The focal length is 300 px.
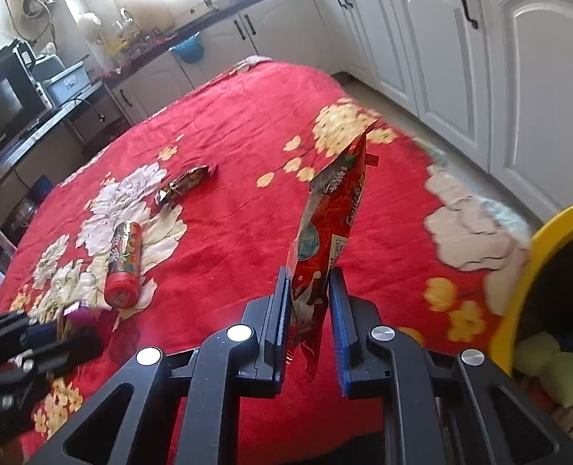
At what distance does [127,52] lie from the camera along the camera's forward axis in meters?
1.54

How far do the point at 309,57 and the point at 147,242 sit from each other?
1.59m

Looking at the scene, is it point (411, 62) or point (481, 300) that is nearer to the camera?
point (481, 300)

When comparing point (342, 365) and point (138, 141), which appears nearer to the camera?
point (342, 365)

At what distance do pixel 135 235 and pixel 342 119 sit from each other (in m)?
0.23

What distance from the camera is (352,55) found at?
1.26 metres

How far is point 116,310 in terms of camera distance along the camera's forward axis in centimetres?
22.4

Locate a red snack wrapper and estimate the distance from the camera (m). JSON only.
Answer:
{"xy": [331, 215], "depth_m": 0.122}

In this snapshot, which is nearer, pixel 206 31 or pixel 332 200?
pixel 332 200

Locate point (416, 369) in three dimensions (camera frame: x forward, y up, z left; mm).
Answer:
(66, -37, -33)

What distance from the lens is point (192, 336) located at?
0.18 metres

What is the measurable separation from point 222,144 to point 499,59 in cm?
58.3

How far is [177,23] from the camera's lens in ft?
5.28

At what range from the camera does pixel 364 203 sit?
187 mm

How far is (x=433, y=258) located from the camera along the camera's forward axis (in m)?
0.15

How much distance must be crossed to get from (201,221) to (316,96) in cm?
18.4

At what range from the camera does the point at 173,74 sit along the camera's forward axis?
1389 millimetres

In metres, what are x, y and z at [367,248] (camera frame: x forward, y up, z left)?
(0.167, -0.010, -0.047)
